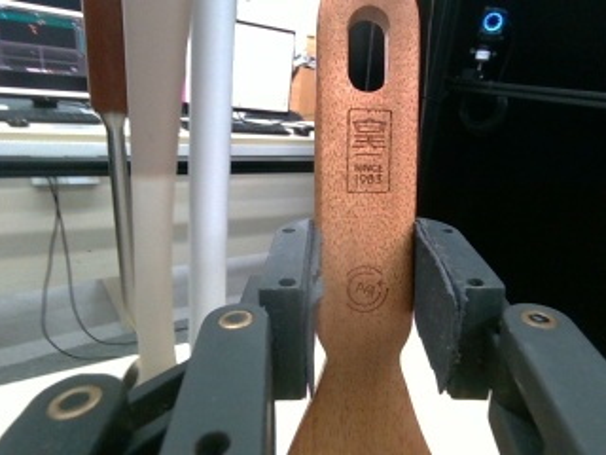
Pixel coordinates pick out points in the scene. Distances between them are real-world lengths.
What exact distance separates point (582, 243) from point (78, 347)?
1.623 m

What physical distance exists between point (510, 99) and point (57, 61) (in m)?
1.490

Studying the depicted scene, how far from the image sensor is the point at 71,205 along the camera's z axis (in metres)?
1.296

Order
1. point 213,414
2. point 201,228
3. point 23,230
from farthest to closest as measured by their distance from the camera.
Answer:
1. point 23,230
2. point 201,228
3. point 213,414

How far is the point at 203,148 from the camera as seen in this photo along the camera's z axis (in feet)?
0.600

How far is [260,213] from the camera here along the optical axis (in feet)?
5.583

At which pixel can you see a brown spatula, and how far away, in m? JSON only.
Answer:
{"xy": [366, 236], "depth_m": 0.095}

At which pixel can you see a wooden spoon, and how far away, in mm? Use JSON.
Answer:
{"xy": [146, 179], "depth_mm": 144}

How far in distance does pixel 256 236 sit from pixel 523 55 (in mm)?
1147

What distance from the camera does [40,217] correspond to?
4.129ft

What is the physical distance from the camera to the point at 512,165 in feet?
4.134

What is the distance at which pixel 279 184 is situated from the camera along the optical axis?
170.7cm

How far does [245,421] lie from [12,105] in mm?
1720

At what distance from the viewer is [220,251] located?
0.204 m

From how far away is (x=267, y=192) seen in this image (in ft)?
5.533

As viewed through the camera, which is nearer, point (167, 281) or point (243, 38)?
point (167, 281)

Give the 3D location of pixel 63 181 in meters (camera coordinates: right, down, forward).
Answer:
(-0.711, -0.138, 1.258)

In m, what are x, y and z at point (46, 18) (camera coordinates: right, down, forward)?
(-0.828, -0.677, 1.369)
